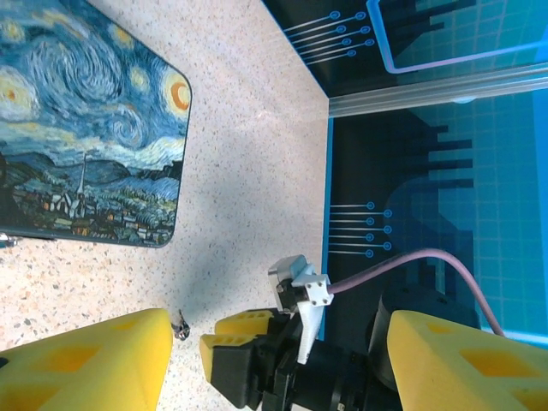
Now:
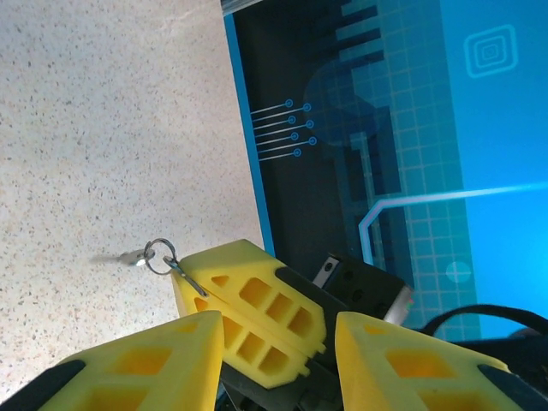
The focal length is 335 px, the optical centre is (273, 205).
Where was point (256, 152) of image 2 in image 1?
[327, 244]
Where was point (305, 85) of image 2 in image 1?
[389, 193]
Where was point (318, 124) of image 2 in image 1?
[396, 231]
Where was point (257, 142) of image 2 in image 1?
[330, 234]
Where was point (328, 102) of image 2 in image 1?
[410, 213]
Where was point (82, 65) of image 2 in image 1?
[233, 137]
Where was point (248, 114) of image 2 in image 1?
[328, 207]
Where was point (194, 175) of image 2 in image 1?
[282, 252]
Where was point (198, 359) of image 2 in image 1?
on the gripper
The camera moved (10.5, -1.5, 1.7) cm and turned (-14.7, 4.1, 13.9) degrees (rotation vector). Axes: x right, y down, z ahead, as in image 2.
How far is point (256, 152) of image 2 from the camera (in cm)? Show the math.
Same point in image 1: (327, 244)
Lens distortion: small
With the camera's turn undone = (327, 244) rotated by (14.7, -4.1, -13.9) degrees = (300, 147)
Disparity in x = 300 − 256 = 44 px
Pixels from centre = 300 − 273 = 27 px
Depth = (focal length × move right − pixels from centre × move ahead) ÷ disparity = (335 × 10.5 − 27 × 1.7) ÷ 44 = (3517.5 − 45.9) ÷ 44 = 3471.6 ÷ 44 = 78.9 cm
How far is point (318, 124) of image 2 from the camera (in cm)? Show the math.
Same point in image 1: (396, 231)
Lens distortion: small
With the camera's turn undone = (396, 231) rotated by (14.7, -4.1, -13.9) degrees = (364, 118)
Disparity in x = 364 − 318 = 46 px
Pixels from centre = 364 − 273 = 91 px
Depth = (focal length × move right − pixels from centre × move ahead) ÷ disparity = (335 × 10.5 − 91 × 1.7) ÷ 46 = (3517.5 − 154.7) ÷ 46 = 3362.8 ÷ 46 = 73.1 cm
